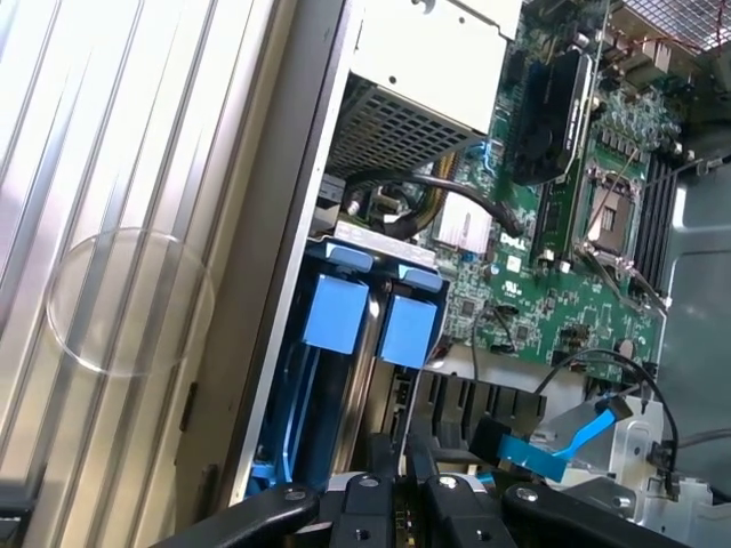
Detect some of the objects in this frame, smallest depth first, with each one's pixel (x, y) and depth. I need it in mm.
black cable: [360, 180], 251 mm
clear plastic disc: [122, 301], 283 mm
black cable: [398, 192], 301 mm
black graphics card: [555, 103], 321 mm
black cable: [705, 436], 332 mm
white heat sink: [464, 225], 341 mm
green motherboard: [551, 307], 386 mm

